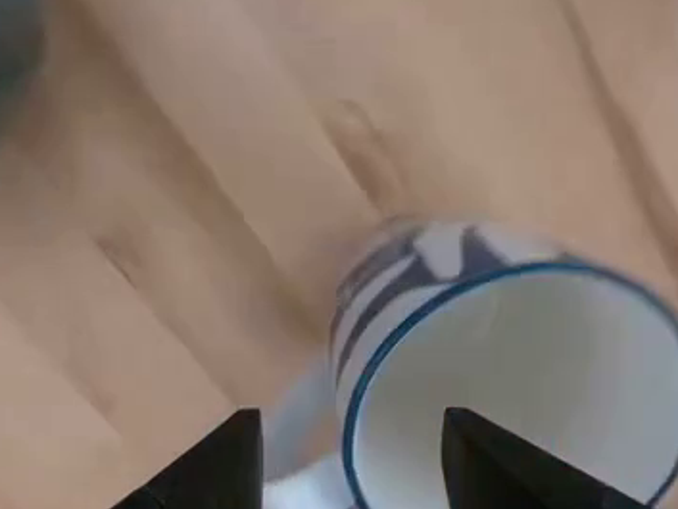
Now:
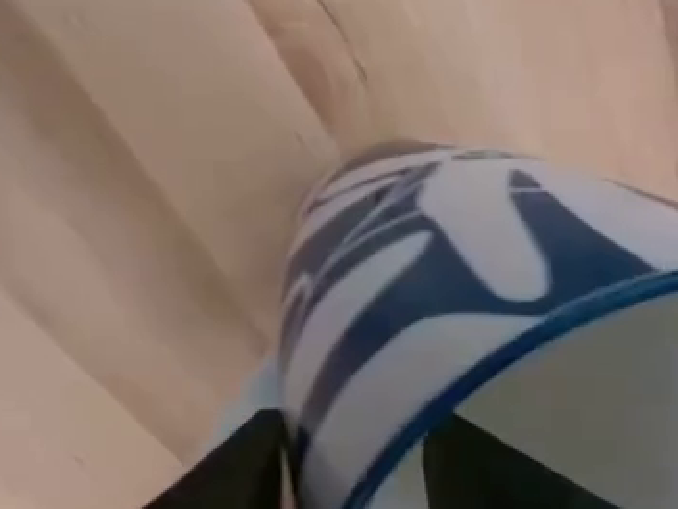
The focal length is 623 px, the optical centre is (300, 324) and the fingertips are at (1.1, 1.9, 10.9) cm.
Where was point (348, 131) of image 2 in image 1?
[389, 208]
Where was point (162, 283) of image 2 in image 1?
[261, 311]
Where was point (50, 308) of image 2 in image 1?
[188, 330]
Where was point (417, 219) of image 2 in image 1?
[410, 250]
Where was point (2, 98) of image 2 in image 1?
[170, 194]
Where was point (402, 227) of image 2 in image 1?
[402, 255]
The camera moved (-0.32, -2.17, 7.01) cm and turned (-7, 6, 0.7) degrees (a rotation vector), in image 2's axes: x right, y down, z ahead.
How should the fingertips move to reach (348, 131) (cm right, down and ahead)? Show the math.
Same point in image 1: (389, 208)
Lens distortion: small
With the camera's turn undone = (389, 208) rotated by (7, -6, -0.7) degrees = (323, 128)
Parallax in x = 323 - 348 = -25 px
Pixels from centre = 323 - 300 = 23 px
Depth = (focal length · move right - pixels from centre · move ahead) / parallax = (623 · (-0.32) - 23 · 7.01) / (-25) = (-199.36 - 161.23) / (-25) = -360.59 / (-25) = 14.4 cm
Right of the camera = (x - centre x) · depth / focal length = (348 - 300) · 14.4 / 623 = 1.1 cm
Down from the camera = (y - centre y) · depth / focal length = (131 - 324) · 14.4 / 623 = -4.5 cm
Offset = (right, down, depth) - fingertips = (1.1, -4.5, 14.4) - (1.1, 1.9, 10.9) = (0.0, -6.4, 3.5) cm
Between the fingers? no
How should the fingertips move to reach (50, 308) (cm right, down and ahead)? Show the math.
Same point in image 1: (188, 330)
Lens distortion: small
With the camera's turn undone = (188, 330) rotated by (7, -6, -0.7) degrees = (118, 255)
Parallax in x = 118 - 50 = 68 px
Pixels from centre = 118 - 300 = -182 px
Depth = (focal length · move right - pixels from centre · move ahead) / parallax = (623 · (-0.32) - (-182) · 7.01) / 68 = (-199.36 - (-1275.82)) / 68 = 1076.46 / 68 = 15.8 cm
Right of the camera = (x - centre x) · depth / focal length = (50 - 300) · 15.8 / 623 = -6.3 cm
Down from the camera = (y - centre y) · depth / focal length = (308 - 324) · 15.8 / 623 = -0.4 cm
Offset = (right, down, depth) - fingertips = (-6.3, -0.4, 15.8) - (1.1, 1.9, 10.9) = (-7.4, -2.3, 4.9) cm
Between the fingers? no
